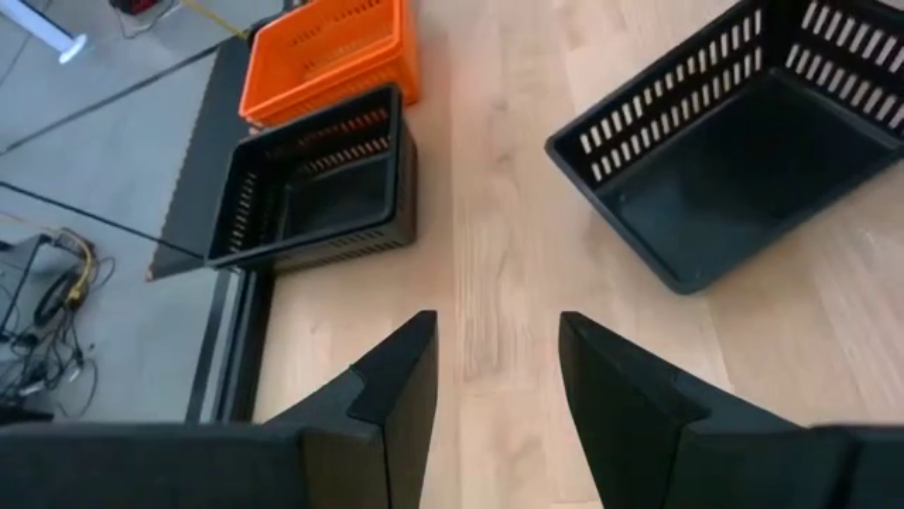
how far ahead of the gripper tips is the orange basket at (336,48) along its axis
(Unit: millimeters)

403 mm from the fingertips.

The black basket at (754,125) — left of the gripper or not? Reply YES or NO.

NO.

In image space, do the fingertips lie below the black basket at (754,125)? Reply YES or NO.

YES.

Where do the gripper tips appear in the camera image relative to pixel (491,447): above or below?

In the camera image, the gripper tips are above pixel (491,447).

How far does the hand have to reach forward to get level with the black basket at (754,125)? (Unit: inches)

Looks like 7.0 in.

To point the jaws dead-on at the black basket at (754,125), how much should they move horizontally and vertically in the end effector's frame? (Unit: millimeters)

The gripper should go 163 mm right and 39 mm up.

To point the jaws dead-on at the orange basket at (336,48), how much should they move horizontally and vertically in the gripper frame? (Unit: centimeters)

You'd move 13.1 cm left and 9.8 cm up.

